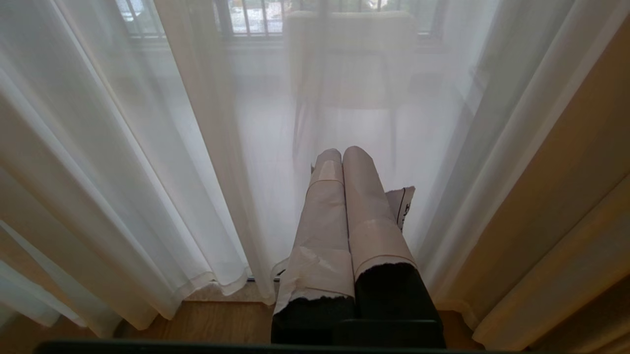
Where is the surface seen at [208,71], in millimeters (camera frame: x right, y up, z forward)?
(-176, 183, 531)

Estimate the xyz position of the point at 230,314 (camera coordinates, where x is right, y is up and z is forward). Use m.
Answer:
(-0.317, -0.511, 1.206)

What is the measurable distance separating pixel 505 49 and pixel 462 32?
0.266ft

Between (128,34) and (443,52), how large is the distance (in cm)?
56.5

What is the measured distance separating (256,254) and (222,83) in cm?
50.9

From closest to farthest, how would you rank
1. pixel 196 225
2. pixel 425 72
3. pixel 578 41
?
pixel 578 41, pixel 425 72, pixel 196 225

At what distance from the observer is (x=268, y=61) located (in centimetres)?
58.3

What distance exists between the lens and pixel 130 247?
85.2 centimetres

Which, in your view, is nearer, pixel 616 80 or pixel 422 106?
pixel 616 80

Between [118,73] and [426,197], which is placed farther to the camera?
[426,197]

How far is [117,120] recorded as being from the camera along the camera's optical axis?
660 millimetres

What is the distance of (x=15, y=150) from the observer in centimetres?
56.0

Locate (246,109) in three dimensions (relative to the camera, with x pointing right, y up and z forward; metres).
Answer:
(-0.138, 0.144, 0.649)

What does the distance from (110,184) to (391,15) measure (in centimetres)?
70.3

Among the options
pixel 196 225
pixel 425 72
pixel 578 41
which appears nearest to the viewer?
pixel 578 41

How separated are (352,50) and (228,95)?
250mm

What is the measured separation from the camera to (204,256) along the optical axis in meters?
1.052

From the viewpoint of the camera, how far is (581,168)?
2.058ft

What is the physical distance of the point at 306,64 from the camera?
59.5 cm

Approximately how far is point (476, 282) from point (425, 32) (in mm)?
811

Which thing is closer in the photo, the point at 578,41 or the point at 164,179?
the point at 578,41

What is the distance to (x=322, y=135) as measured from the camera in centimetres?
73.4

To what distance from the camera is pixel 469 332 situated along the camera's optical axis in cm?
116.5
